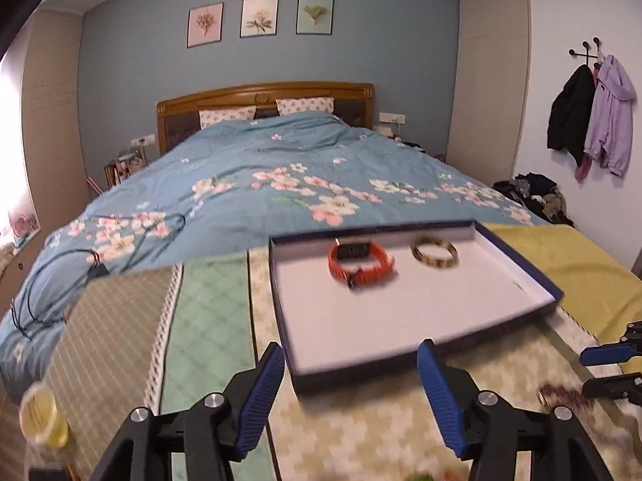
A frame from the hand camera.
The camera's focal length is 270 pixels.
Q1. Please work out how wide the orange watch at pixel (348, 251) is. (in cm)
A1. ~7 cm

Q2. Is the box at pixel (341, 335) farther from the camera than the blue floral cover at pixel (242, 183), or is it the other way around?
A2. the blue floral cover

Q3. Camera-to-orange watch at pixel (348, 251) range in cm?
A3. ~32 cm

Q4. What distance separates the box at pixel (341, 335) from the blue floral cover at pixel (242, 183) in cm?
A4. ~59 cm

